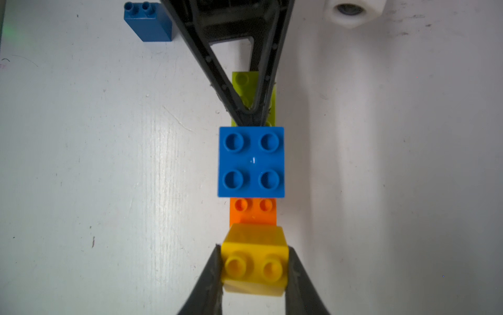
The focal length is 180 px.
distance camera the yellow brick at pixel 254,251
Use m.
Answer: 0.080m
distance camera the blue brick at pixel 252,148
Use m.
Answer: 0.082m
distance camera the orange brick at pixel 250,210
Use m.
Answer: 0.103m
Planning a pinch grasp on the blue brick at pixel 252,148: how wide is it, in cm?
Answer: 3.0cm
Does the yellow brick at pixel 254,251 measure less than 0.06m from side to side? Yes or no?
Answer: yes
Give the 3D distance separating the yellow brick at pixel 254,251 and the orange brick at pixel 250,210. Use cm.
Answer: 2.5cm
